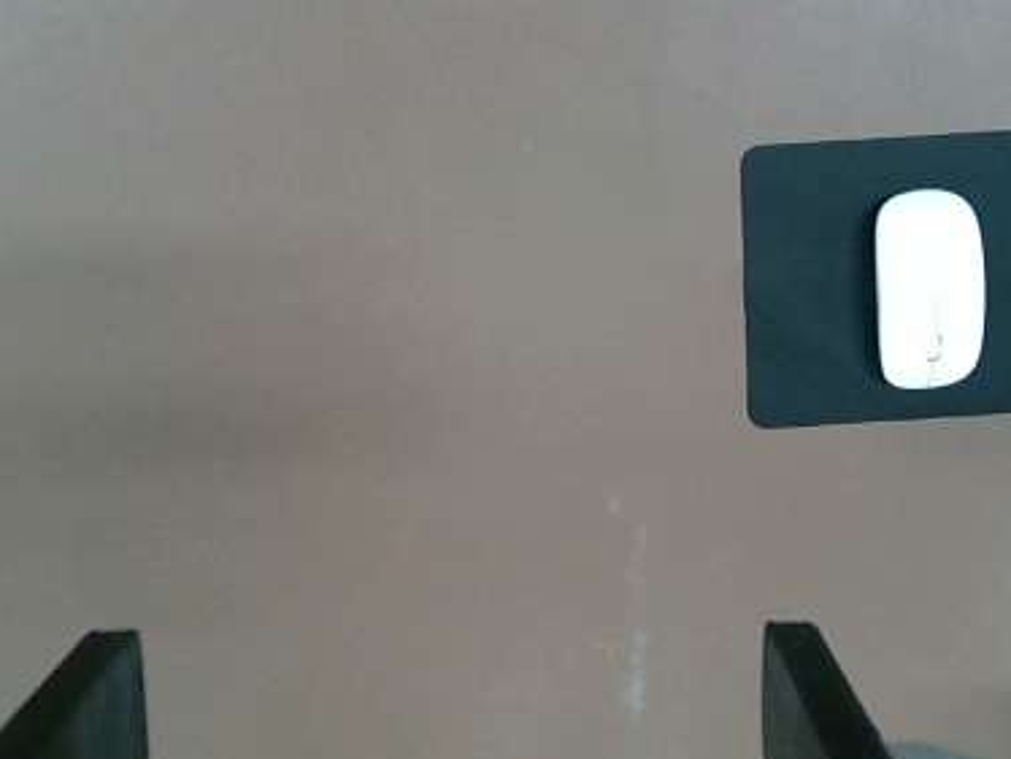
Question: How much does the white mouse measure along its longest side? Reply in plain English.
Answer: The length of the white mouse is about 0.109 m.

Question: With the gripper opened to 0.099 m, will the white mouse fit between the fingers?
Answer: Yes.

